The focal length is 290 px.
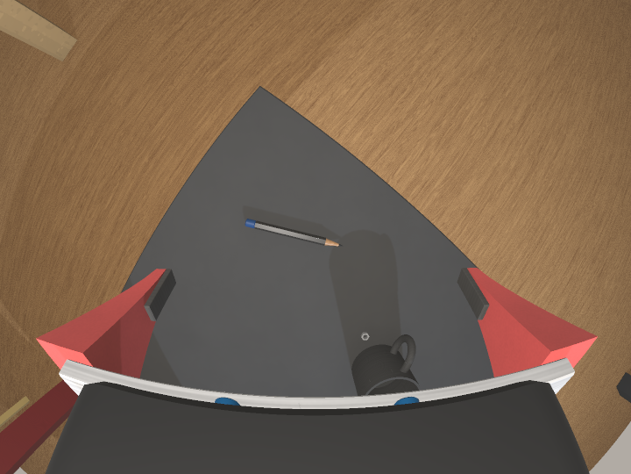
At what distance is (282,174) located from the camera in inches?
13.65

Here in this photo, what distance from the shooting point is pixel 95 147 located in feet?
3.43

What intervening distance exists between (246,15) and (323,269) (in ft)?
4.04

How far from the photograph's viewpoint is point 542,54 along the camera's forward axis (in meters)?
1.04

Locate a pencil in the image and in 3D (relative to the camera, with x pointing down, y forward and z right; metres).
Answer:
(290, 233), at (-0.005, 0.346, -0.030)

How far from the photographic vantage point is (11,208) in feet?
3.46

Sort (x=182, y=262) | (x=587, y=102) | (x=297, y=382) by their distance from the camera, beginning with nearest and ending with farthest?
(x=182, y=262)
(x=297, y=382)
(x=587, y=102)

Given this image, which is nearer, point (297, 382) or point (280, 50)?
point (297, 382)

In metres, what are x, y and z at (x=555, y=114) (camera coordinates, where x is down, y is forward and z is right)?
(-0.649, 1.082, 1.271)

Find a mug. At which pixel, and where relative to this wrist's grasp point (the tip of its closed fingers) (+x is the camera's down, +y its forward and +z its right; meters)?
(385, 368), offset (0.142, 0.216, 0.083)

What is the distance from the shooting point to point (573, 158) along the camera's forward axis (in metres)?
1.11

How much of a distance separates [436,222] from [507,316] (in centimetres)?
115.2

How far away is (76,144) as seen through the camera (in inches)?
40.84

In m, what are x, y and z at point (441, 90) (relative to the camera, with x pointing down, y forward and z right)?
(-0.626, 1.064, 0.539)

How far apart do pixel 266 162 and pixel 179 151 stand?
0.92 m

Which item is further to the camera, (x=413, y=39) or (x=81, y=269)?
(x=81, y=269)

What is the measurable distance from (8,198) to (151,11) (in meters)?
1.37

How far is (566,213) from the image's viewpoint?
3.773ft

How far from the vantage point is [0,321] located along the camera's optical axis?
3.734 ft
